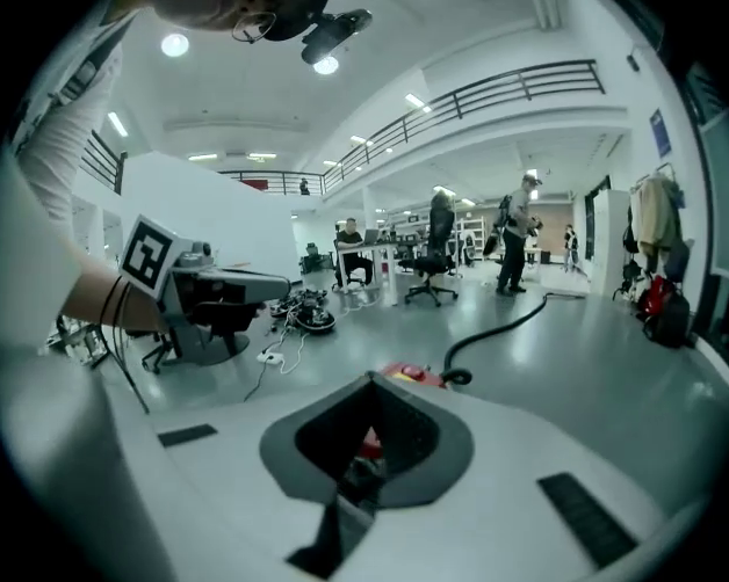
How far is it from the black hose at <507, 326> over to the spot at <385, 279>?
2.70 metres.
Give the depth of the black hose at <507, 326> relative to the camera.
1.20 metres.
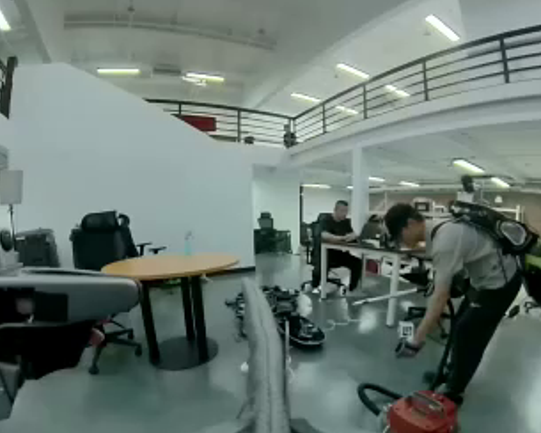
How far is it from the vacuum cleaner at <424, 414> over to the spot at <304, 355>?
1.28 metres.
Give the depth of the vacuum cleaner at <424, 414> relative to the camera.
0.66 metres.
